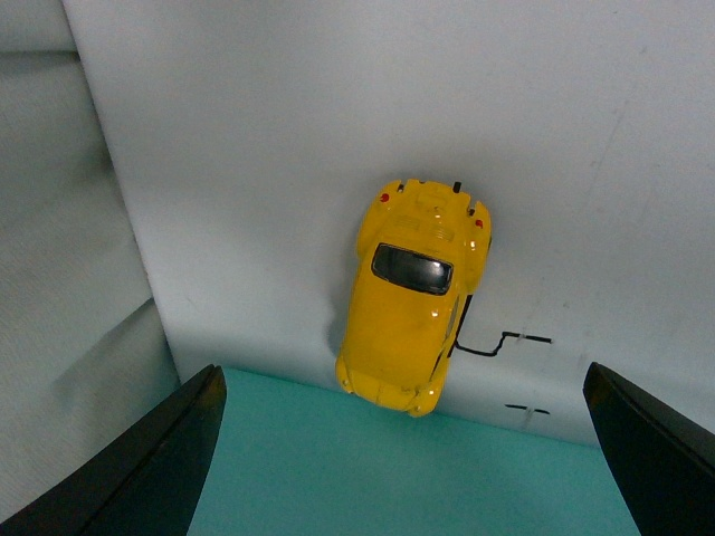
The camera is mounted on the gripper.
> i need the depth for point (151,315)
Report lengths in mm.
Roughly 250 millimetres
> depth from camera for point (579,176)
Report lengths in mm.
Roughly 157 millimetres
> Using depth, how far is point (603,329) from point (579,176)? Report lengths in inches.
Roughly 2.7 inches
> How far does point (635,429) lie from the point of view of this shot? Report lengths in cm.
Roughly 8.4 centimetres
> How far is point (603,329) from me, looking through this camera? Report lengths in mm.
Roughly 186 millimetres
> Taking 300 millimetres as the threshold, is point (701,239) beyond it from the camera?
No
